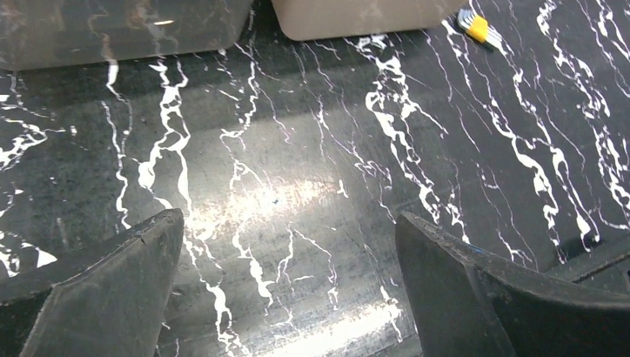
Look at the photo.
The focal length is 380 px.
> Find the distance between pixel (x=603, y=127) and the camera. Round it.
~46 cm
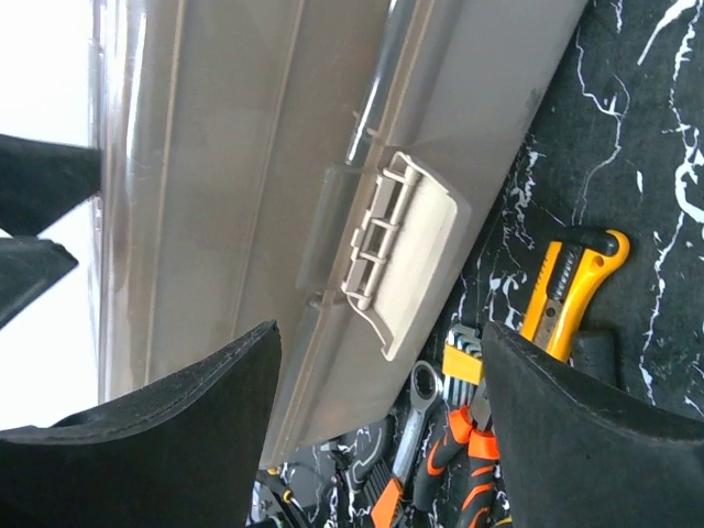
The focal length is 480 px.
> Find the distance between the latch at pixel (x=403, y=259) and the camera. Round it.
~23 cm
